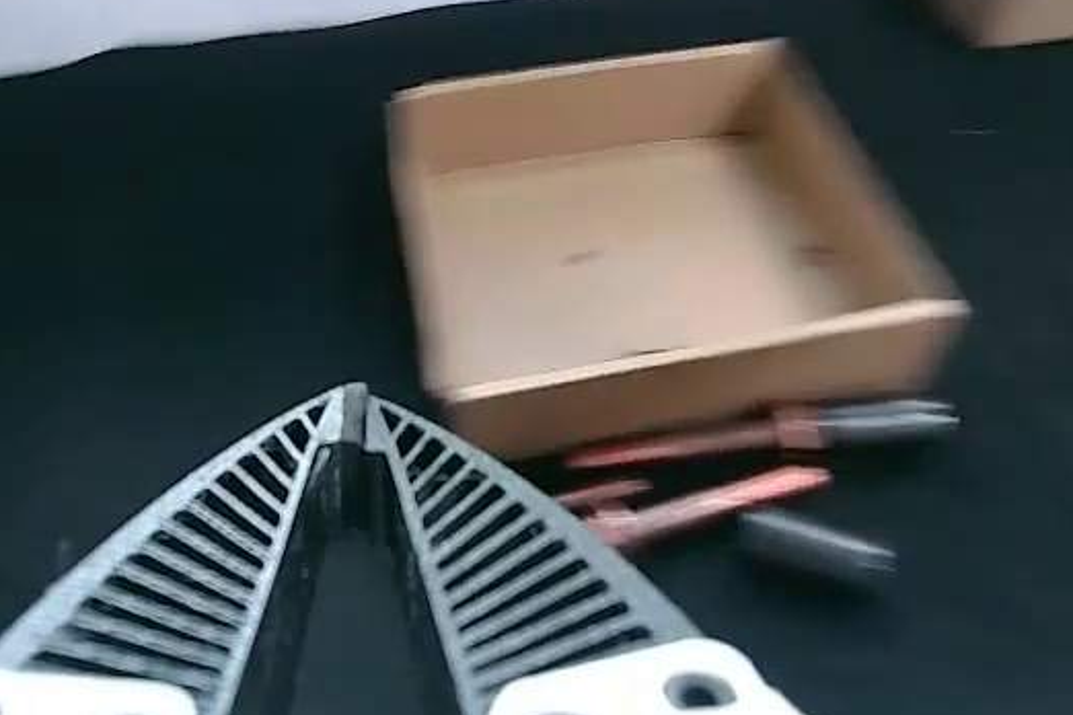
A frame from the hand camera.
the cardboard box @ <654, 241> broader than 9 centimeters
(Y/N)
Y
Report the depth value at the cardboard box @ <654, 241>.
approximately 35.5 centimeters
